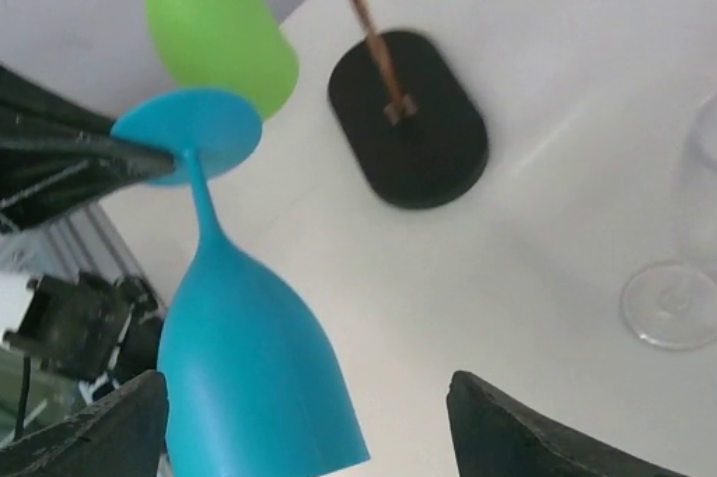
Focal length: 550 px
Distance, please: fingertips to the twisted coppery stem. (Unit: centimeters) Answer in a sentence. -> The separation between the fingertips and the twisted coppery stem measures 44.0 centimeters.
